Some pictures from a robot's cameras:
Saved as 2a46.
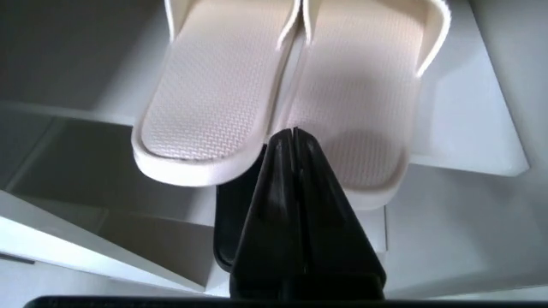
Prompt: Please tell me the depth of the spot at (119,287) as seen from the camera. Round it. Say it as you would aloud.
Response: sixty-five centimetres

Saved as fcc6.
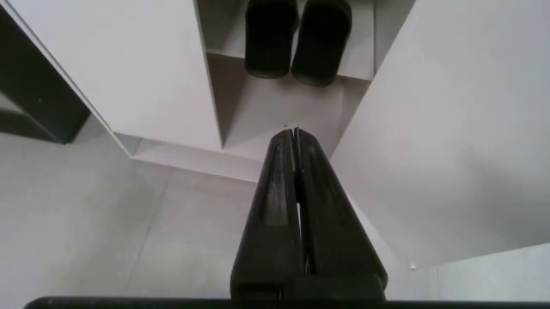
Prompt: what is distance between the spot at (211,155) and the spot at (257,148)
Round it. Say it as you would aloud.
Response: fifteen centimetres

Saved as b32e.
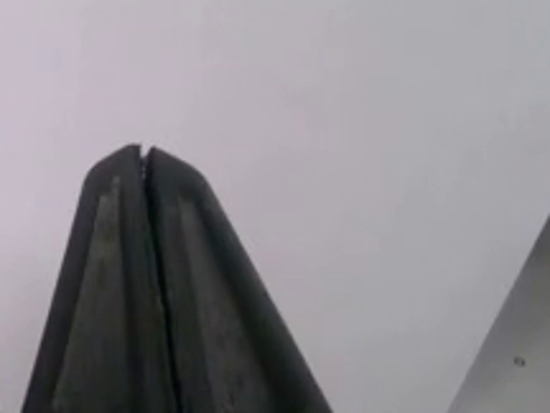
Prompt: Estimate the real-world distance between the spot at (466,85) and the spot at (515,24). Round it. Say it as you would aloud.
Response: three centimetres

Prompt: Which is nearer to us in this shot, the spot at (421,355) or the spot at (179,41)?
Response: the spot at (179,41)

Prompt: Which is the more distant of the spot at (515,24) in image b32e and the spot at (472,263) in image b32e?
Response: the spot at (472,263) in image b32e

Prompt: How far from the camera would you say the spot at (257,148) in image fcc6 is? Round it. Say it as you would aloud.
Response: sixty-seven centimetres

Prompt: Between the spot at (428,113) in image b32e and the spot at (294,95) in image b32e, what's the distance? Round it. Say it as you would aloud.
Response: six centimetres

